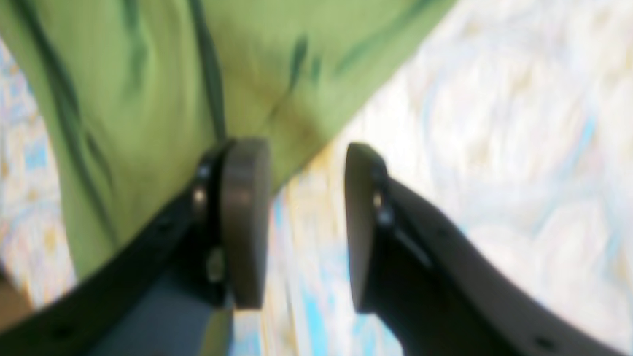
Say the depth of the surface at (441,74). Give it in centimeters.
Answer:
24.0 cm
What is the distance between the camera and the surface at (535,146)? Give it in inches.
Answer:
8.6 in
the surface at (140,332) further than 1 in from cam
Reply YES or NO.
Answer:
YES
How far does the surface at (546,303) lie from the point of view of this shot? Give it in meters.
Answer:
0.205 m
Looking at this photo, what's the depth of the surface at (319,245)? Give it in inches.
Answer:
9.6 in
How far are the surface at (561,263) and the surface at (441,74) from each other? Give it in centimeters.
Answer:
12.1 cm
